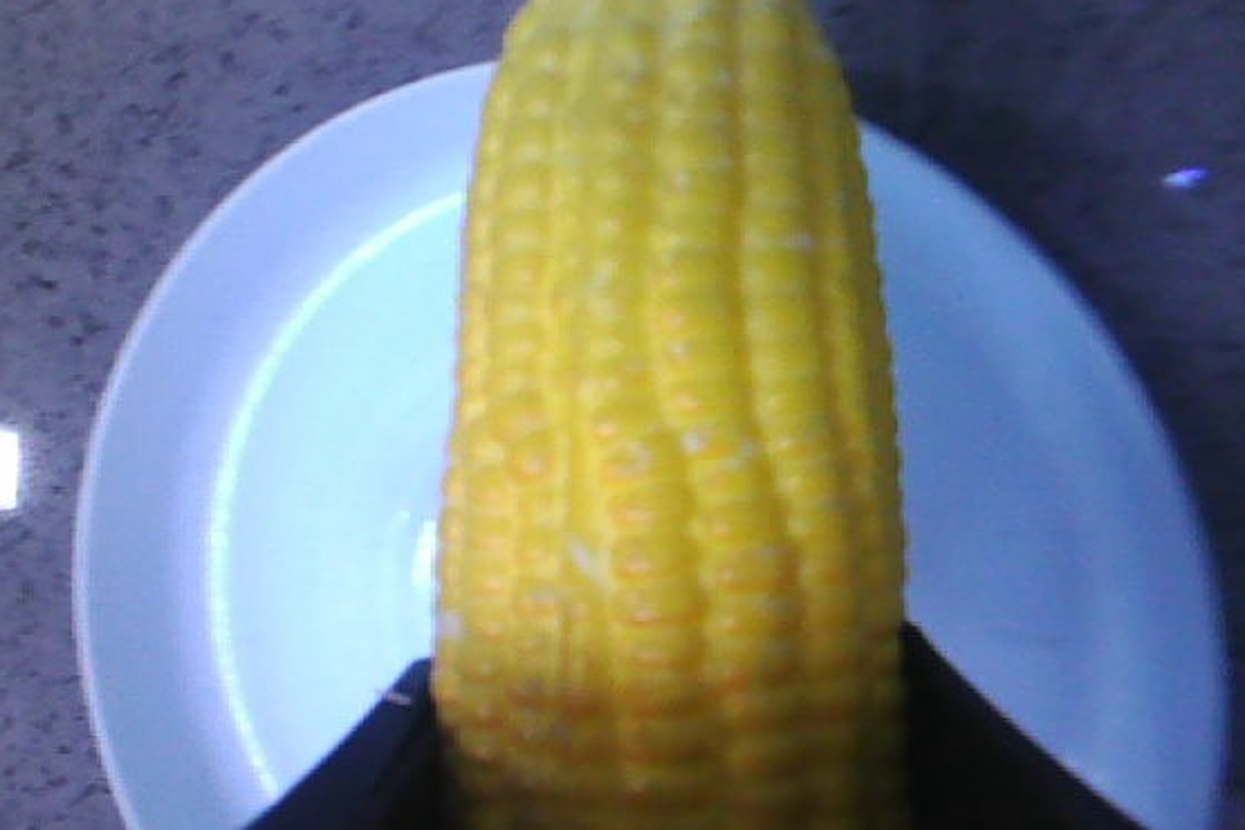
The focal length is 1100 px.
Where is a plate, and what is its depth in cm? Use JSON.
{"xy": [265, 469], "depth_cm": 20.7}
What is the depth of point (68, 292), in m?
0.22
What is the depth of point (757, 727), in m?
0.09
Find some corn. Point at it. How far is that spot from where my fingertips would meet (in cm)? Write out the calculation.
Where the fingertips would meet: pixel (682, 736), depth ≈ 11.7 cm
Corn: pixel (669, 683), depth ≈ 8.9 cm
Ahead = object depth − fingertip depth = 8.9 − 11.7 = -2.8 cm
Right of the fingertips ≈ -0.2 cm
Down from the fingertips ≈ -1.2 cm
Straight-line distance = √(ahead² + right² + down²) = √((-2.8)² + (-0.2)² + (-1.2)²) = 3.1 cm
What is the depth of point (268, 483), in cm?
20.7
